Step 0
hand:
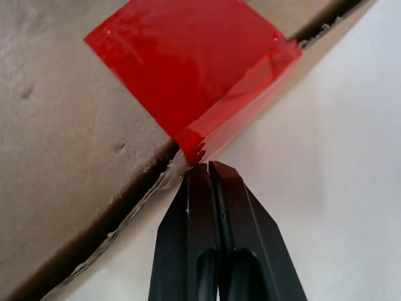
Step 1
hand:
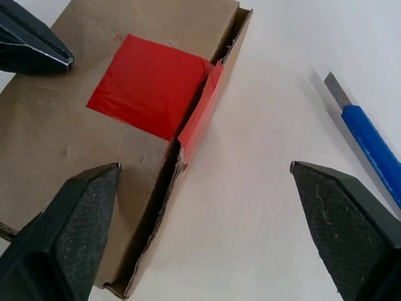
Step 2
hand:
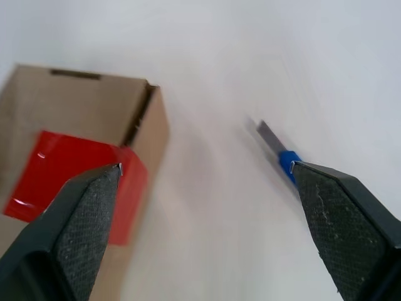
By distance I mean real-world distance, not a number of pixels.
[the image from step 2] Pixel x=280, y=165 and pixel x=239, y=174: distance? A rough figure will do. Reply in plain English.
Just about 3 centimetres.
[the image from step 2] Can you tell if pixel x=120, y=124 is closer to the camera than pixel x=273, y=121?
Yes.
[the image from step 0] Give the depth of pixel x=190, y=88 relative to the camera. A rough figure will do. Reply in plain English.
7 centimetres.
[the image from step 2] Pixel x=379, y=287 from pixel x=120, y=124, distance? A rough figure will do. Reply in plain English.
Roughly 12 centimetres.
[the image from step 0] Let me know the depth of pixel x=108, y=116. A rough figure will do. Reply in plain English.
Looks like 8 centimetres.
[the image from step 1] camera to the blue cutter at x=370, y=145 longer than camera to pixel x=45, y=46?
Yes.
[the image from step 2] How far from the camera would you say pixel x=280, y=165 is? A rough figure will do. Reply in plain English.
Estimated at 17 centimetres.
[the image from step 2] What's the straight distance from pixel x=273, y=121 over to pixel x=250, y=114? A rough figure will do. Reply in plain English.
About 2 centimetres, straight-line.
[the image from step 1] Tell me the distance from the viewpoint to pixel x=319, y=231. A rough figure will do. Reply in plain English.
Estimated at 8 centimetres.
